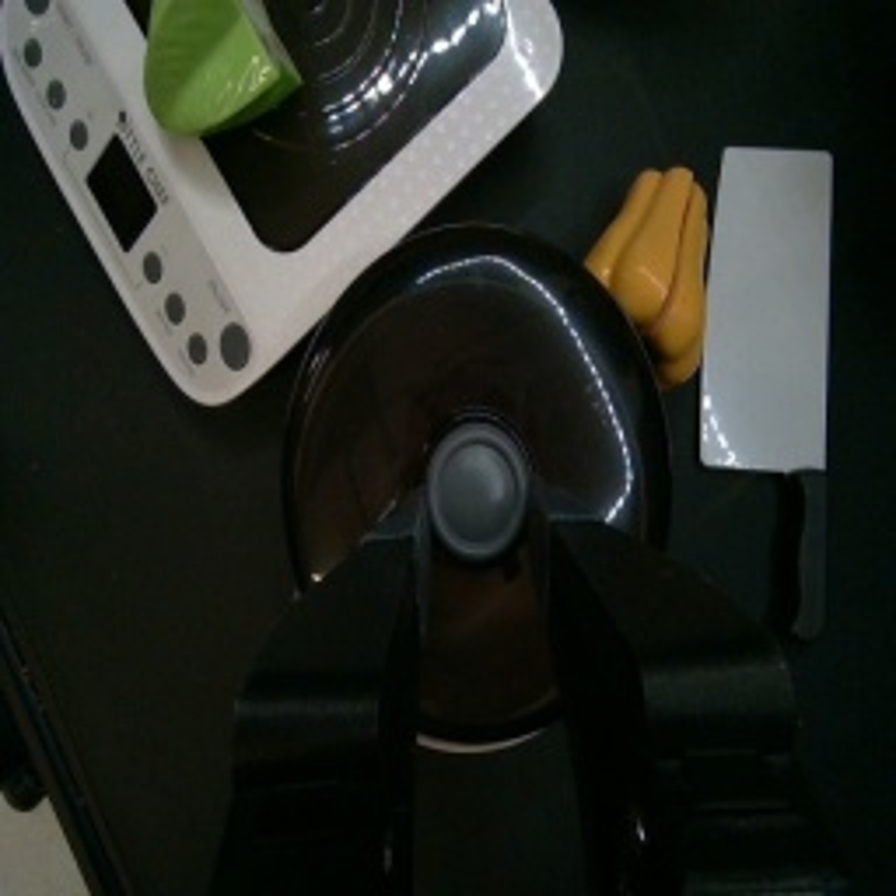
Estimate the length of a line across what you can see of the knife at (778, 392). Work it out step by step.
Real span: about 5.3 cm
Opposite edges: (701, 391), (823, 394)
Span in pixels = sqrt((823 - 701)^2 + (394 - 391)^2) = 122 px
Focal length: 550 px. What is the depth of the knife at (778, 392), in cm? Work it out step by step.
Depth = focal length * real span / span in pixels = 550 * 5.3 / 122 = 23.9 cm
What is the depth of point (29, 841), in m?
0.251
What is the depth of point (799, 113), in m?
0.241
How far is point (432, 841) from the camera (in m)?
0.241
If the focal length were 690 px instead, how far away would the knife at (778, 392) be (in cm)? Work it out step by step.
Depth = focal length * real span / span in pixels = 690 * 5.3 / 122 = 30.0 cm
